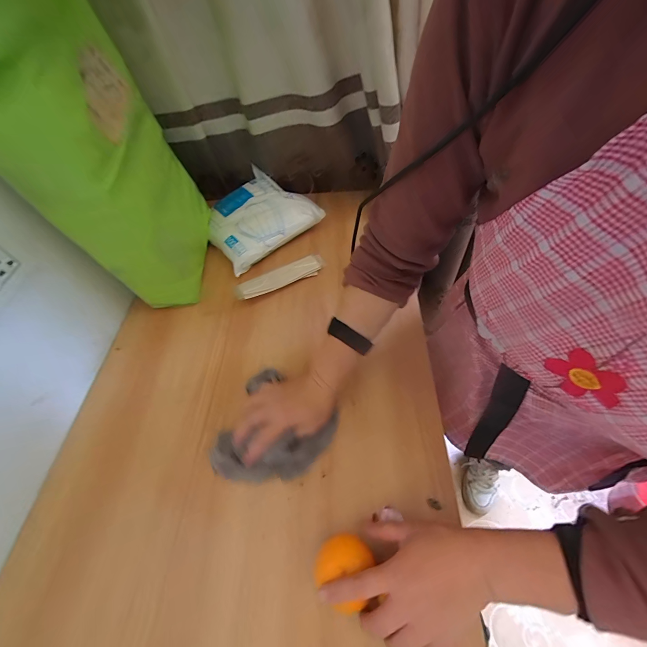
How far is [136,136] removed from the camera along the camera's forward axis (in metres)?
0.501

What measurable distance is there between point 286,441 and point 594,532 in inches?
12.92

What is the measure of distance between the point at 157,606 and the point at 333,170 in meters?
0.867

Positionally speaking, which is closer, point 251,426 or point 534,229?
point 534,229

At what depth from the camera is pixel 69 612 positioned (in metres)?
0.360

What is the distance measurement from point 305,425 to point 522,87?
402 millimetres

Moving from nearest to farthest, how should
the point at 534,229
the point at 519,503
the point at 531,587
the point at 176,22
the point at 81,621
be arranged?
1. the point at 534,229
2. the point at 531,587
3. the point at 81,621
4. the point at 176,22
5. the point at 519,503

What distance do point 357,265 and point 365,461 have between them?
0.929 ft

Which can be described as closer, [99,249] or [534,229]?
[534,229]

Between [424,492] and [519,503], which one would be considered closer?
[424,492]

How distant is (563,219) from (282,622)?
492mm

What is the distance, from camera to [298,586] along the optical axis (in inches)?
14.59

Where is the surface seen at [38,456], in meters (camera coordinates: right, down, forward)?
(-0.410, 0.192, 0.429)

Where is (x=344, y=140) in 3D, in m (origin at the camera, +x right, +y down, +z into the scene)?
(0.049, -0.420, 0.684)

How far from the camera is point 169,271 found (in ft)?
1.871

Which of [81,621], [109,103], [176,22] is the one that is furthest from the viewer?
[176,22]

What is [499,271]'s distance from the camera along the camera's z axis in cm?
23.6

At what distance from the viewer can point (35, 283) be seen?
0.444 meters

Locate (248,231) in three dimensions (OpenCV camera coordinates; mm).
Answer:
(-161, -200, 646)

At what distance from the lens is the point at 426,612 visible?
11.00 inches

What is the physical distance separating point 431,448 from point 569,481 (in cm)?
23.0

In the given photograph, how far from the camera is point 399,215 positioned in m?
0.311

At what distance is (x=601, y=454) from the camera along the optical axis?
41.4 centimetres
